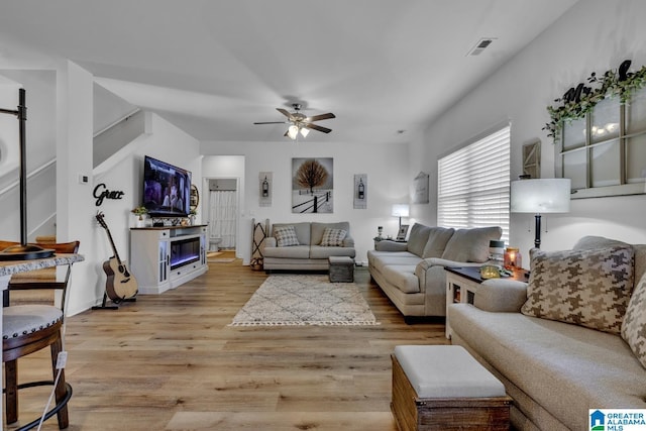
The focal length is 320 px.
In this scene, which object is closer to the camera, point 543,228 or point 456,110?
point 543,228

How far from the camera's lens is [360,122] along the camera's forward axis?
5.39 meters

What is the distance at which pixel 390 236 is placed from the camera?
22.2 ft

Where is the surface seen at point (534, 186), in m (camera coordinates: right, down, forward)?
(1.48, -0.20, 2.21)

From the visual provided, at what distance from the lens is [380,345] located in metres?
2.64

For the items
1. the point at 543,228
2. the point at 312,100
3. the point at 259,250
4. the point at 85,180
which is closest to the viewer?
the point at 543,228

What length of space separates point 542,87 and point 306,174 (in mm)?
4721

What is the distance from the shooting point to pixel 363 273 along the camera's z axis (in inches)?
234

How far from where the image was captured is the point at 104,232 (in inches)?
155

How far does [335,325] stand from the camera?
3.10 meters

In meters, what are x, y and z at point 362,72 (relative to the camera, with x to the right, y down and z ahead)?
(0.44, -1.57, 3.46)

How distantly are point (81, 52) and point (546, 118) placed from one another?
4.38m

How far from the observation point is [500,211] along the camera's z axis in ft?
11.1

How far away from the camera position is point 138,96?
4.23m

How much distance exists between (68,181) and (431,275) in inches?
153

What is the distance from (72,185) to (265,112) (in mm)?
2663

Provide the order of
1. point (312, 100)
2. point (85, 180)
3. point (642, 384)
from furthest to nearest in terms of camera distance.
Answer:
point (312, 100) → point (85, 180) → point (642, 384)

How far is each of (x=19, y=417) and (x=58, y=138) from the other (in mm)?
2728

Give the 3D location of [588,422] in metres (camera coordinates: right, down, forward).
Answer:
(0.86, 0.67, 1.02)

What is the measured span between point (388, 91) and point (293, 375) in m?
3.41

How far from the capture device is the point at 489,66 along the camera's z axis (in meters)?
3.28

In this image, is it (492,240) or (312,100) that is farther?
(312,100)

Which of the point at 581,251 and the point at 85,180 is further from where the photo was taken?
the point at 85,180
